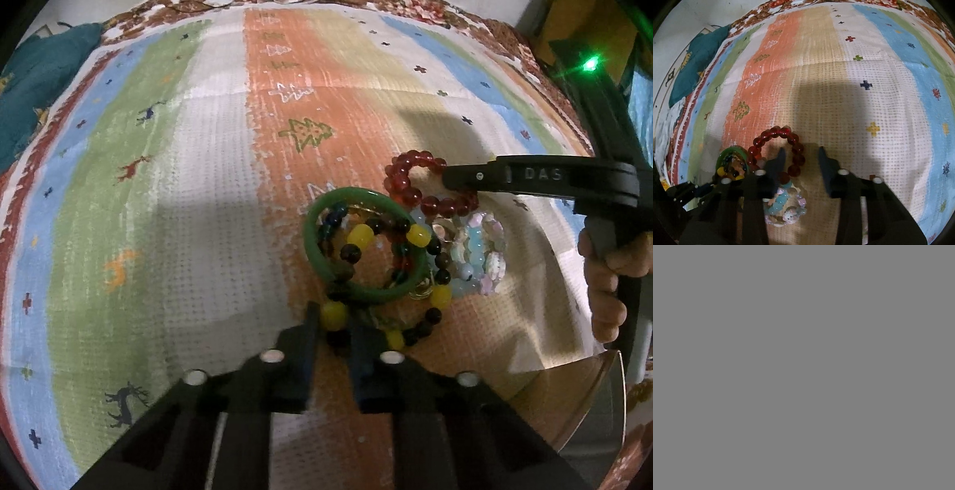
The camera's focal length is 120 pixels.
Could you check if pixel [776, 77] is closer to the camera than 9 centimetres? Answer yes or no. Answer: No
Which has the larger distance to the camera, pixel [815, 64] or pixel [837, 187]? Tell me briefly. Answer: pixel [815, 64]
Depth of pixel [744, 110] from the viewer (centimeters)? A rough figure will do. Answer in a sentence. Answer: I'd estimate 17 centimetres.
